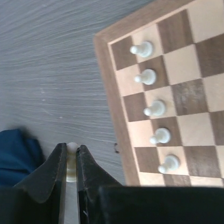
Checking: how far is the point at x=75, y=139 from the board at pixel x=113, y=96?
0.136 meters
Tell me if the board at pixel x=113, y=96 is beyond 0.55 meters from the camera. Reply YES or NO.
NO
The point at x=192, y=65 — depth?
0.220 meters
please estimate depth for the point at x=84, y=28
0.328 meters
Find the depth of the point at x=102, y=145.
0.350 meters
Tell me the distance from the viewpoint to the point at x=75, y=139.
0.387 meters
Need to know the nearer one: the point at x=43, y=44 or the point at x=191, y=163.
The point at x=191, y=163
